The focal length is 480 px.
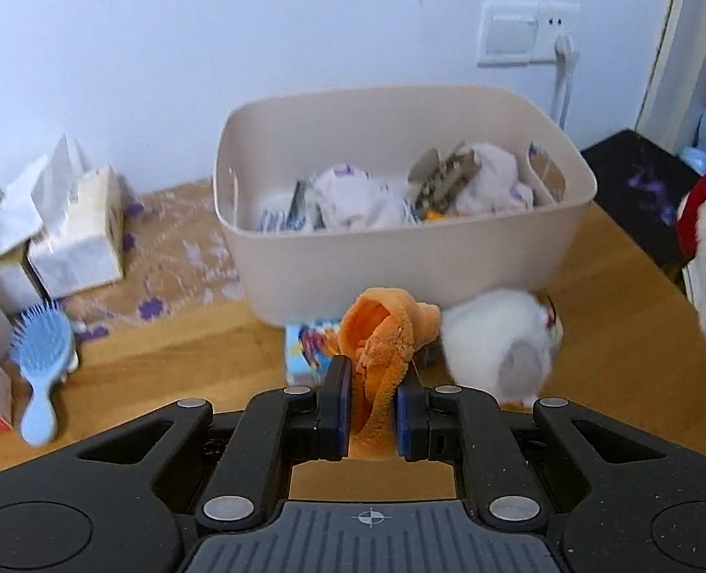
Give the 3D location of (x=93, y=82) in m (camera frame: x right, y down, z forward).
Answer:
(-0.269, -0.203, 0.415)

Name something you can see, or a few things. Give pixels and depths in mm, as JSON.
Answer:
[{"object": "colourful small box", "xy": [312, 359], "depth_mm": 356}, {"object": "beige bin", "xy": [406, 249], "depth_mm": 324}, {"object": "wooden table", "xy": [166, 353], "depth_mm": 386}, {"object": "orange plush toy", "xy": [387, 340], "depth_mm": 131}, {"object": "blue hairbrush", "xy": [39, 372], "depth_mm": 342}]

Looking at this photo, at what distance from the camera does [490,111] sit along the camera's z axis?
18.39 inches

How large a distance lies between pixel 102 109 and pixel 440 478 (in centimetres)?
47.0

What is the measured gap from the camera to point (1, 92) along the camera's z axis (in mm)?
373

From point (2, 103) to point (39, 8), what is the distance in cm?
11.0

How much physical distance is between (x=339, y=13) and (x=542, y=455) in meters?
0.497

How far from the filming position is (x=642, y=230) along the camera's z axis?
0.569 meters

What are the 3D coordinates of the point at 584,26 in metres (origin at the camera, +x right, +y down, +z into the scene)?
(0.332, -0.371, 0.568)

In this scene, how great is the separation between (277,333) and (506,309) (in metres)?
0.186

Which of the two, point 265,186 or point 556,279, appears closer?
point 556,279

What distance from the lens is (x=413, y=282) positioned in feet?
1.164

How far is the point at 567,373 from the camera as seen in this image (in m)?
0.366

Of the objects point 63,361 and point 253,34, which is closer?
point 63,361

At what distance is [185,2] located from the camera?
0.395 m

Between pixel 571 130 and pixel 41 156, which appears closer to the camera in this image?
pixel 41 156

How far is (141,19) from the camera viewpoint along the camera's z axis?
15.34 inches

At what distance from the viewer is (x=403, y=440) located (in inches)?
3.96
